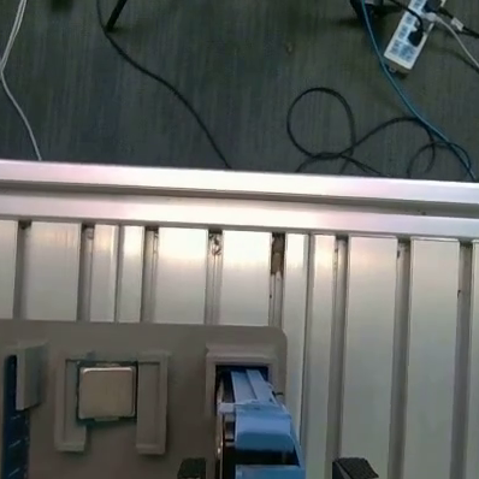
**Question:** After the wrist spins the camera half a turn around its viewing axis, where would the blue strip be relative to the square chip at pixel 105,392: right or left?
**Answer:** Right.

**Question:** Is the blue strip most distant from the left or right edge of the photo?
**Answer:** Right.

